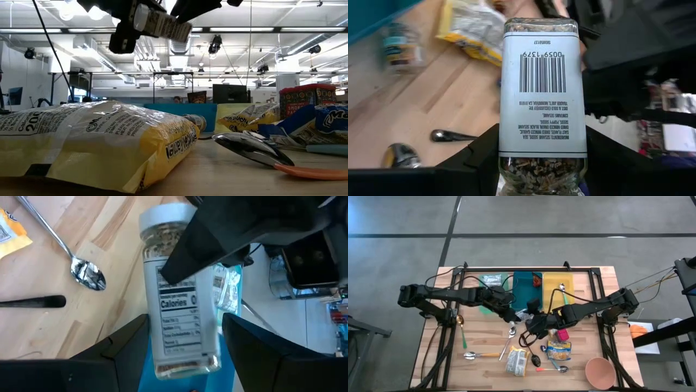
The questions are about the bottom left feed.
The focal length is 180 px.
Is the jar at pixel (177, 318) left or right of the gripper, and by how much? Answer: Left by 0.8 centimeters
